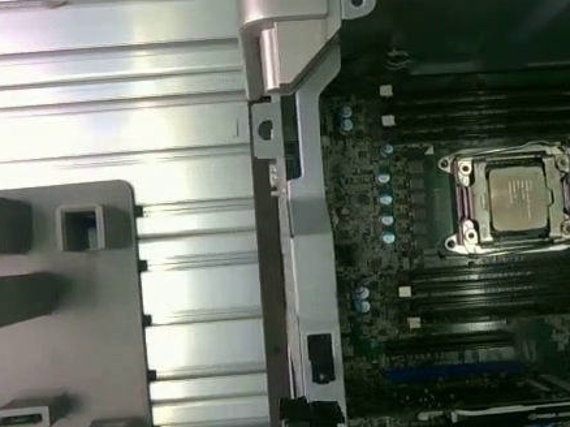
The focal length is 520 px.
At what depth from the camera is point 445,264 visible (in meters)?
0.359

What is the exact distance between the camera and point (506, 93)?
1.203ft

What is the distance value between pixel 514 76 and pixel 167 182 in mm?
259

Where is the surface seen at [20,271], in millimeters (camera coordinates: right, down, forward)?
(-187, 41, 359)

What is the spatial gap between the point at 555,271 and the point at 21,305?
1.167 feet

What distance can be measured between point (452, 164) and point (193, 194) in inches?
7.27

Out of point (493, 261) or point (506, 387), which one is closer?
point (506, 387)

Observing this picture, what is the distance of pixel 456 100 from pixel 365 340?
0.179 m

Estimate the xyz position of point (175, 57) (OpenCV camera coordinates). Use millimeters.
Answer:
(-81, -114, 380)

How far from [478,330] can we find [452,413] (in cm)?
8.1

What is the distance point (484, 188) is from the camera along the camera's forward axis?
35.9cm

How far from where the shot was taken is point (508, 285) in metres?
0.359

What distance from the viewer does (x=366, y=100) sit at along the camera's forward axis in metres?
0.364

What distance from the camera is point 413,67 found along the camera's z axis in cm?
35.6

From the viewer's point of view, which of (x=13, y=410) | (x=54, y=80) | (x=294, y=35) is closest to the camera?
(x=294, y=35)

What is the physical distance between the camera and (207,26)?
382 millimetres

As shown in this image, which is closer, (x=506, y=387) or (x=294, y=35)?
(x=294, y=35)

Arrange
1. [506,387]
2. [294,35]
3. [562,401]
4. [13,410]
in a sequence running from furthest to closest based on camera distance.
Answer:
[13,410] → [506,387] → [562,401] → [294,35]

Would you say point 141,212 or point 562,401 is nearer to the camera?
point 562,401

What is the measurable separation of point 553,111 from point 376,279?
173 mm

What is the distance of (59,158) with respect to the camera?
1.223 feet

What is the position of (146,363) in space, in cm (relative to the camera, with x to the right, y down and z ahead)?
(-9.9, 10.7, 36.2)

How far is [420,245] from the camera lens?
0.355 metres
